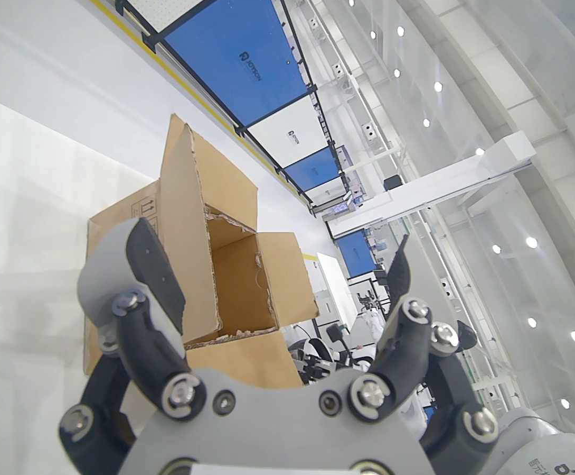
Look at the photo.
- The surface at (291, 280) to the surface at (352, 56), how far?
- 10.58 m
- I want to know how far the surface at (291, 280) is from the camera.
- 0.62 m
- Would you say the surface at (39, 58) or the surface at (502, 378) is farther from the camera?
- the surface at (502, 378)
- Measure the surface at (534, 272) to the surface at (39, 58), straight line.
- 10.37 m
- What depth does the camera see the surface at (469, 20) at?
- 6.56 m
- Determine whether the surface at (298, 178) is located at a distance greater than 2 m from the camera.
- yes
